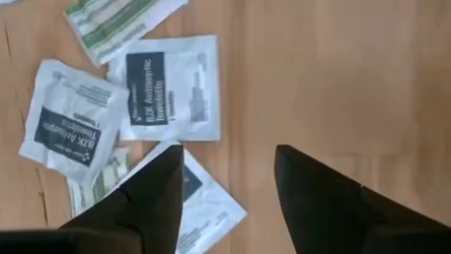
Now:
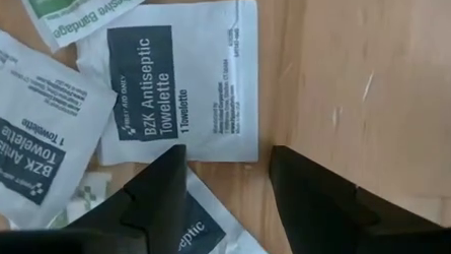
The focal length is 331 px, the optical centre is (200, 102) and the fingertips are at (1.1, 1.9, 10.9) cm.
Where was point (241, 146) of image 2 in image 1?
[209, 129]
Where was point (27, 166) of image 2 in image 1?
[79, 142]
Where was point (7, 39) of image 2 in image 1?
[60, 64]
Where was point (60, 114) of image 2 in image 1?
[96, 107]
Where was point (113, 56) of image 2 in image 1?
[128, 70]
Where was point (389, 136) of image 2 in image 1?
[310, 114]
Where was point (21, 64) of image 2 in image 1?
[70, 79]
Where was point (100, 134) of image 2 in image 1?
[121, 120]
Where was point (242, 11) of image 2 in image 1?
[208, 42]
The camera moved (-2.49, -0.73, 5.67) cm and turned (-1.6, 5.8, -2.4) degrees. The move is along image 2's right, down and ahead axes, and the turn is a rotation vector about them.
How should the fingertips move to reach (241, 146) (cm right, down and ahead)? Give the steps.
Same point in image 1: (209, 129)
Lens distortion: small
Corrected for the turn = (209, 129) rotated by (1.6, -5.8, 2.4) degrees = (175, 119)
Shift in x = 175 - 241 = -66 px
Pixels from centre = 175 - 200 = -25 px
Depth = (focal length × move right - pixels from centre × move ahead) / shift = (331 × (-2.49) - (-25) × 5.67) / (-66) = (-824.19 - (-141.75)) / (-66) = -682.44 / (-66) = 10.3 cm
Right of the camera = (x - centre x) × depth / focal length = (241 - 200) × 10.3 / 331 = 1.3 cm
Down from the camera = (y - centre y) × depth / focal length = (146 - 102) × 10.3 / 331 = 1.4 cm
Offset = (right, down, depth) - fingertips = (1.3, 1.4, 10.3) - (1.1, 1.9, 10.9) = (0.2, -0.5, -0.6) cm
Is that point where the fingertips would close? yes
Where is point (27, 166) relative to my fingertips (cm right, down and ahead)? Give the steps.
Same point in image 1: (79, 142)
Lens distortion: small
Corrected for the turn = (79, 142) rotated by (1.6, -5.8, 2.4) degrees = (38, 128)
Shift in y = 128 - 166 = -38 px
Pixels from centre = 128 - 102 = 26 px
Depth = (focal length × move down - pixels from centre × move ahead) / shift = (331 × (-0.73) - 26 × 5.67) / (-38) = (-241.63 - 147.42) / (-38) = -389.05 / (-38) = 10.2 cm
Right of the camera = (x - centre x) × depth / focal length = (27 - 200) × 10.2 / 331 = -5.3 cm
Down from the camera = (y - centre y) × depth / focal length = (166 - 102) × 10.2 / 331 = 2.0 cm
Offset = (right, down, depth) - fingertips = (-5.3, 2.0, 10.2) - (1.1, 1.9, 10.9) = (-6.4, 0.1, -0.7) cm
Is that point where the fingertips would close? no
